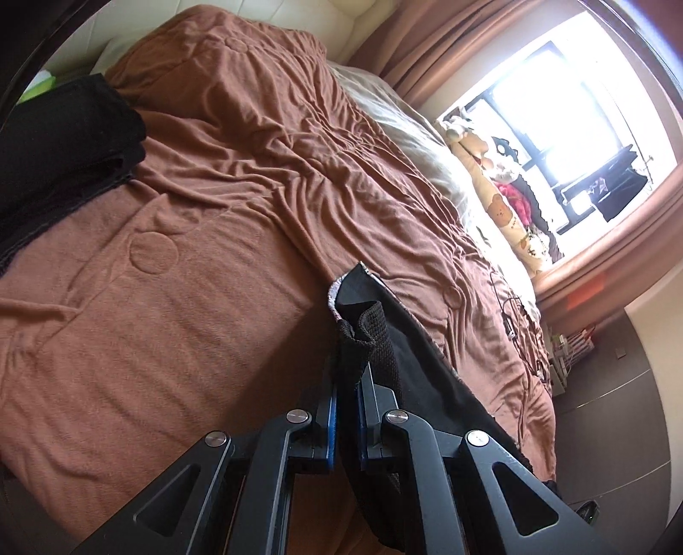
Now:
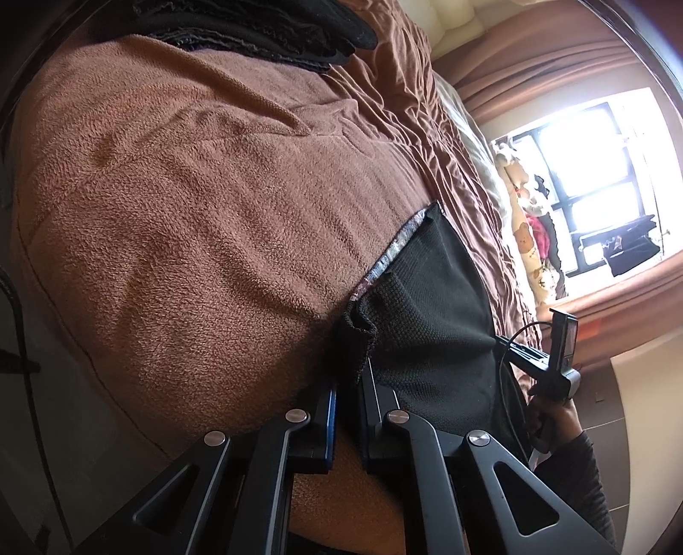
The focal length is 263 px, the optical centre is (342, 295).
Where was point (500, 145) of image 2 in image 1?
[450, 119]
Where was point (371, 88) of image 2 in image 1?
[209, 147]
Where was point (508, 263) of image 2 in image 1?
[472, 254]
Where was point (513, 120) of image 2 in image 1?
[455, 88]
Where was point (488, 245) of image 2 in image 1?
[424, 257]
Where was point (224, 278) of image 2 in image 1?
[52, 462]
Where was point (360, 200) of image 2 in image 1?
[137, 348]
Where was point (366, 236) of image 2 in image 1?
[144, 388]
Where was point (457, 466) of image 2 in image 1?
on the gripper
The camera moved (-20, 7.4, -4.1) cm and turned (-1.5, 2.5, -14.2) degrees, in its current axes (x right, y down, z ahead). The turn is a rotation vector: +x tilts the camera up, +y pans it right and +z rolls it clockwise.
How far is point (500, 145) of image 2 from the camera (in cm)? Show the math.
Same point in image 1: (450, 119)
Lens distortion: too large to triangulate
Estimated depth ~ 134.5 cm
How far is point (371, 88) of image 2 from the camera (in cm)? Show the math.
Same point in image 1: (209, 147)
Lens distortion: too large to triangulate
Estimated depth ~ 33.7 cm
